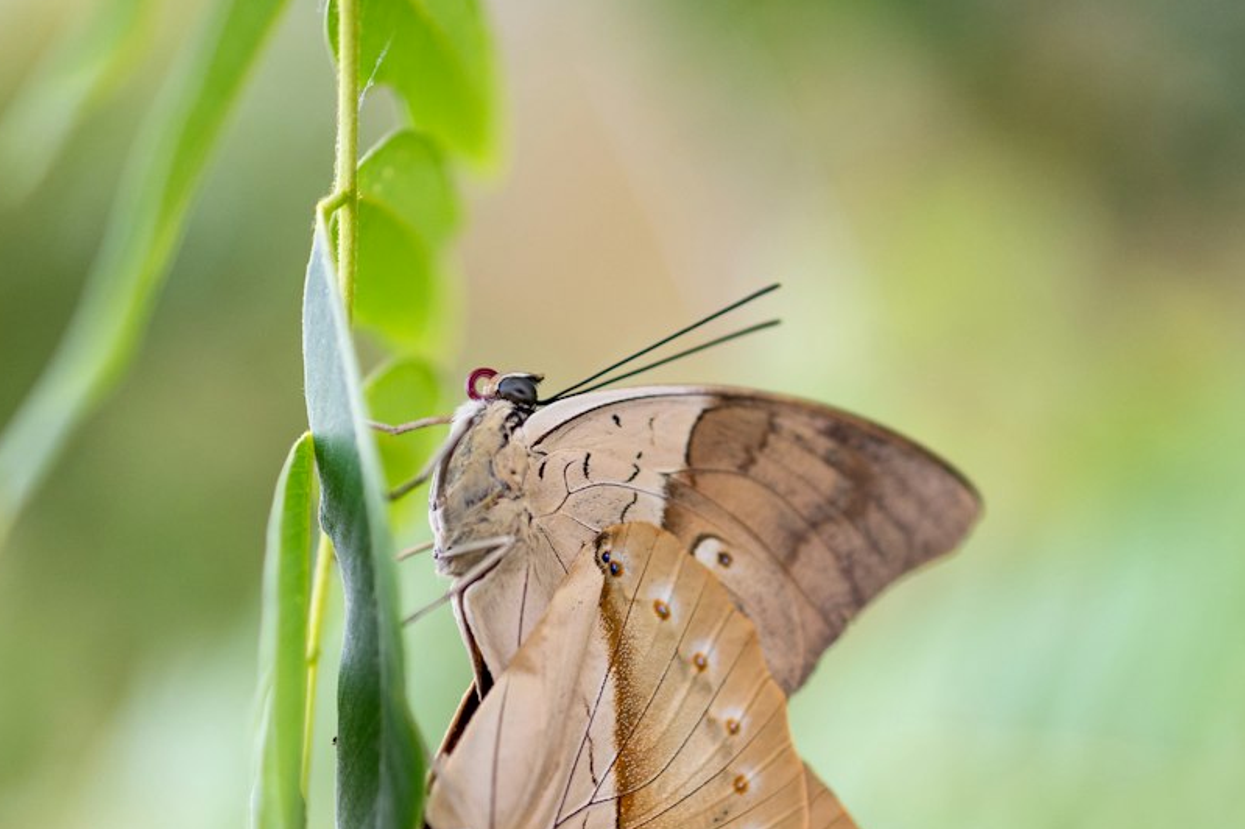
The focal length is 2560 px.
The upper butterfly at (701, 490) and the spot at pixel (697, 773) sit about 0.030 metres from each other.
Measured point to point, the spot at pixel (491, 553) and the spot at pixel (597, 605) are 0.019 metres apart.
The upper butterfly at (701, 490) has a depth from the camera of 0.219 metres.
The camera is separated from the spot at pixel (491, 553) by 0.215 metres.
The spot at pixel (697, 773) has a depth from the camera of 0.200 metres.
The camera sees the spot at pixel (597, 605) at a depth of 0.198 metres.
